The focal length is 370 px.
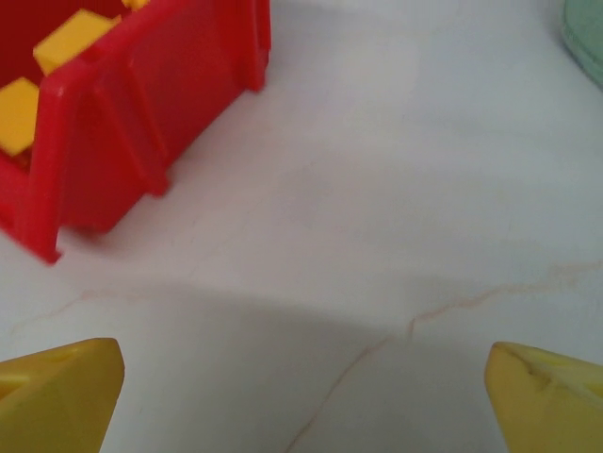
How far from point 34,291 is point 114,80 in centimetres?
9.8

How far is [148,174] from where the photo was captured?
167 mm

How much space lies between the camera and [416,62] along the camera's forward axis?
247 millimetres

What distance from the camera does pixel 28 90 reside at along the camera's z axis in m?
0.17

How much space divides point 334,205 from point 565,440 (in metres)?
0.13

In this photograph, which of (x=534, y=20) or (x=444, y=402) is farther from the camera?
(x=534, y=20)

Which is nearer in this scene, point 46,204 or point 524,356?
point 524,356

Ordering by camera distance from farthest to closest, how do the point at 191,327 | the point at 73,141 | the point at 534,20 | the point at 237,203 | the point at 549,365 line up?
the point at 534,20
the point at 237,203
the point at 191,327
the point at 73,141
the point at 549,365

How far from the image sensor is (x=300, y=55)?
246 mm

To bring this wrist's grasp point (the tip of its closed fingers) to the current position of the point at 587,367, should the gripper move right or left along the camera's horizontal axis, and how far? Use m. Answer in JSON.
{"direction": "right", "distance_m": 0.058}

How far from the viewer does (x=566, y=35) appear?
0.25 m

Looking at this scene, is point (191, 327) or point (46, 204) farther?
point (191, 327)

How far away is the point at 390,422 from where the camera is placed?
137 mm

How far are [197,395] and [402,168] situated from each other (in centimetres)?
14.7

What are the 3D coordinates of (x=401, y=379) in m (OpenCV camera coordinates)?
(0.040, 0.060, 0.145)

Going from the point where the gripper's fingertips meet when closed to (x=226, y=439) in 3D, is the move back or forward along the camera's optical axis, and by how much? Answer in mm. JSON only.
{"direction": "forward", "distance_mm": 39}

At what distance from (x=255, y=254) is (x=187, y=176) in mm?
58

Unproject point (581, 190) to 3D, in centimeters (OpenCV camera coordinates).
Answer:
(15.3, -2.0, 19.8)

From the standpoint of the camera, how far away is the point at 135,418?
13.5 cm

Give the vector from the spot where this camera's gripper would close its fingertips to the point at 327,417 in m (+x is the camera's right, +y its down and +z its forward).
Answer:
(0.009, 0.038, 0.043)

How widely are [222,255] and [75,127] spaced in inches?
3.01

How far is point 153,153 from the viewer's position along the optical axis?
16.5 cm

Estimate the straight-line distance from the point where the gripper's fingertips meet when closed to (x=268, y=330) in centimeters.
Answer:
6.2

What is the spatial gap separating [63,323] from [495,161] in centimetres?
22.7

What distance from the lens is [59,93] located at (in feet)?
0.37

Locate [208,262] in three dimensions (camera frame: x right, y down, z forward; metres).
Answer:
(-0.041, 0.016, 0.167)

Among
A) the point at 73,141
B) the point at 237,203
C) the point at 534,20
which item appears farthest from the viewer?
the point at 534,20
